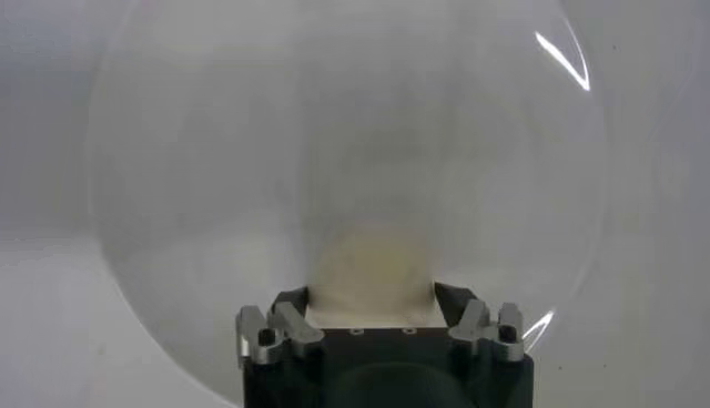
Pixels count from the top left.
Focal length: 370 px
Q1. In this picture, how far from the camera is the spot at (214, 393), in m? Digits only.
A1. 0.227

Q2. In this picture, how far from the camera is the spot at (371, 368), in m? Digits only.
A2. 0.136

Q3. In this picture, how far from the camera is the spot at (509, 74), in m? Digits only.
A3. 0.245

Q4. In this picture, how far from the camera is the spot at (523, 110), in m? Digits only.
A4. 0.250

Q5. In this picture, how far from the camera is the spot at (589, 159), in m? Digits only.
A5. 0.258

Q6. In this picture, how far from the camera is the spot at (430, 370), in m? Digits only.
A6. 0.135

